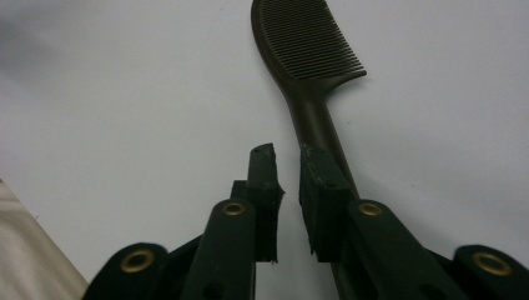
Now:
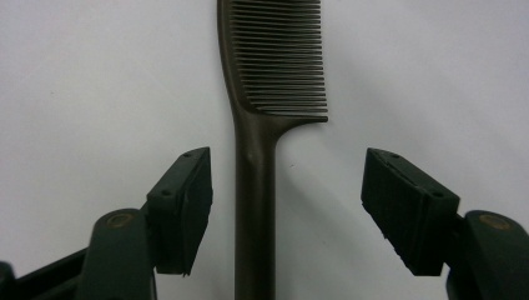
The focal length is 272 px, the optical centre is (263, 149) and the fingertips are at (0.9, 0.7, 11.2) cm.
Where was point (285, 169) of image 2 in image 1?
[342, 126]
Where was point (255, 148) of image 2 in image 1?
[305, 103]
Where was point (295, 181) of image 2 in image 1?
[356, 134]
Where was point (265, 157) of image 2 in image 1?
[318, 108]
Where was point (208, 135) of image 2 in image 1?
[267, 119]
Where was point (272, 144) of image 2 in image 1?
[321, 97]
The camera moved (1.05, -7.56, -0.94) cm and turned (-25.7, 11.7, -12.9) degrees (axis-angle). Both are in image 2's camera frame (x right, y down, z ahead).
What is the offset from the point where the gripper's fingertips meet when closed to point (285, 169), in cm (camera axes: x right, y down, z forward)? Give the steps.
Match in image 1: (342, 126)
Lens distortion: small
Corrected for the turn = (342, 126) rotated by (25.7, -11.7, 12.9) degrees = (309, 8)
Parallax in y = 8 - 169 = -161 px
Pixels from centre = 8 - 149 = -141 px
Depth = (focal length * move down - pixels from centre * move ahead) / parallax = (272 * (-7.56) - (-141) * (-0.94)) / (-161) = (-2056.32 - 132.54) / (-161) = -2188.86 / (-161) = 13.6 cm
Right of the camera = (x - centre x) * depth / focal length = (285 - 263) * 13.6 / 272 = 1.1 cm
Down from the camera = (y - centre y) * depth / focal length = (169 - 149) * 13.6 / 272 = 1.0 cm
Offset = (right, down, depth) - fingertips = (1.1, 1.0, 13.6) - (0.9, 0.7, 11.2) = (0.2, 0.3, 2.4) cm
Between the fingers? no
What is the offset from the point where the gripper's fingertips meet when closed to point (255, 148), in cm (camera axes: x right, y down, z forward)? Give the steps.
Match in image 1: (305, 103)
Lens distortion: small
Corrected for the turn = (305, 103) rotated by (25.7, -11.7, 12.9) degrees = (278, -34)
Parallax in y = -34 - 148 = -182 px
Pixels from centre = -34 - 149 = -183 px
Depth = (focal length * move down - pixels from centre * move ahead) / parallax = (272 * (-7.56) - (-183) * (-0.94)) / (-182) = (-2056.32 - 172.02) / (-182) = -2228.34 / (-182) = 12.2 cm
Right of the camera = (x - centre x) * depth / focal length = (255 - 263) * 12.2 / 272 = -0.4 cm
Down from the camera = (y - centre y) * depth / focal length = (148 - 149) * 12.2 / 272 = 0.0 cm
Offset = (right, down, depth) - fingertips = (-0.4, 0.0, 12.2) - (0.9, 0.7, 11.2) = (-1.3, -0.7, 1.0) cm
Between the fingers? maybe
